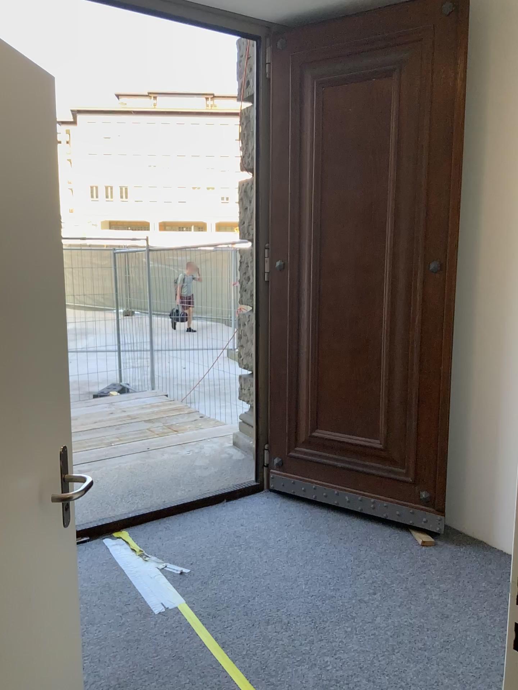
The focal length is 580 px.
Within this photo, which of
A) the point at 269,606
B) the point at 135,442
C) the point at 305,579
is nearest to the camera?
the point at 269,606

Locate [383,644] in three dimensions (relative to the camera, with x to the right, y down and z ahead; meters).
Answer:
(0.51, 1.25, 2.34)

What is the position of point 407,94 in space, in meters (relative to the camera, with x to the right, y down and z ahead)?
(0.78, -1.27, 3.02)

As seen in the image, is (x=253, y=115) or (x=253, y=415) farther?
(x=253, y=415)

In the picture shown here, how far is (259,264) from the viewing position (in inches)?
146

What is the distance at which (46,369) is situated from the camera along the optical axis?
1359 mm

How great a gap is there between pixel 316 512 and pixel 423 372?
1112 millimetres

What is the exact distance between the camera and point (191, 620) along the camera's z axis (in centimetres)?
190

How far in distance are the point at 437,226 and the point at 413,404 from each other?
969 mm

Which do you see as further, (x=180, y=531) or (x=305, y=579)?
(x=180, y=531)

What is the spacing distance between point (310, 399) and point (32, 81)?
260 centimetres

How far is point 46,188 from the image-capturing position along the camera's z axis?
131 centimetres

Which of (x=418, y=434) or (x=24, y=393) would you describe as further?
(x=418, y=434)

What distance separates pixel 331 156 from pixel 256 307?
107 cm

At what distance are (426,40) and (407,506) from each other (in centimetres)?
252

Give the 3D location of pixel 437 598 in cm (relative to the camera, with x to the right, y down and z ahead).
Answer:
(82, 120, 265)

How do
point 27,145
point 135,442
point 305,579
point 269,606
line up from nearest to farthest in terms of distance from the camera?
point 27,145, point 269,606, point 305,579, point 135,442

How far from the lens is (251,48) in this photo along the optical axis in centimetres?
359

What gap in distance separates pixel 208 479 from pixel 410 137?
8.25ft

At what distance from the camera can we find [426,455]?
10.4 ft

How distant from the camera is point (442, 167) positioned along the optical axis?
2.97 m

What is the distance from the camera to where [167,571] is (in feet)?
9.36

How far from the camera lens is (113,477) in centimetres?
396
